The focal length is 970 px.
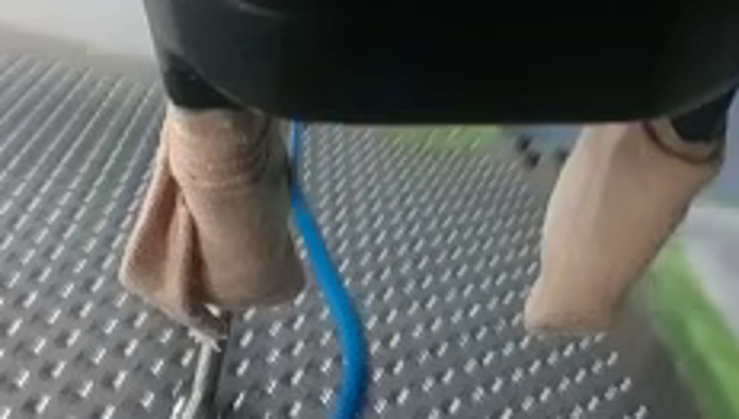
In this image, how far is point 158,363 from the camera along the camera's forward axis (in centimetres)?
34.1

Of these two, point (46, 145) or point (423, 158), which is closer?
point (46, 145)

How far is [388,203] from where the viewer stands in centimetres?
52.4

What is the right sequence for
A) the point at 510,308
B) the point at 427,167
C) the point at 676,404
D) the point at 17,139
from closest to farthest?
the point at 676,404 → the point at 510,308 → the point at 17,139 → the point at 427,167

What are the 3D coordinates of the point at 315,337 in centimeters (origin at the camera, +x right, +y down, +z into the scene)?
(-2.1, 5.0, 38.0)

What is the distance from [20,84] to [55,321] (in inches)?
9.72

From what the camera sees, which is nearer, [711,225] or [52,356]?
[52,356]

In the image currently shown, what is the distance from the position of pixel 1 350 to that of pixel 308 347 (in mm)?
110

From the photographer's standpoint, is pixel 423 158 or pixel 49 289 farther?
pixel 423 158

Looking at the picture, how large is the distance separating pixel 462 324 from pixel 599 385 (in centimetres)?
6.2

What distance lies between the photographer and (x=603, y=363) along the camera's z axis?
1.374ft

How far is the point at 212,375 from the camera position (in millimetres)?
309

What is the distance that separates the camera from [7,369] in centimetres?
31.8

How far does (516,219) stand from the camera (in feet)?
1.802

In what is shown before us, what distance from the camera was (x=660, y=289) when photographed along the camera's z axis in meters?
0.510

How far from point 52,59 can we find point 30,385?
33.8 centimetres

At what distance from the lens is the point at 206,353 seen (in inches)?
12.09

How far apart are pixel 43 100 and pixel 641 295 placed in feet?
1.112

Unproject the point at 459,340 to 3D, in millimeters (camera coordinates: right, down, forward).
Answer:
(38, 55, 408)

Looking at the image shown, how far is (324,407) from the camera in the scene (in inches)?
13.37

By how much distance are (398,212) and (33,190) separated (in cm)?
18.3

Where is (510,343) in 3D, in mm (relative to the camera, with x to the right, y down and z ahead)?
(60, 57, 414)

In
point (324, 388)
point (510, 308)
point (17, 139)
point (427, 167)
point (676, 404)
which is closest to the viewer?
point (324, 388)
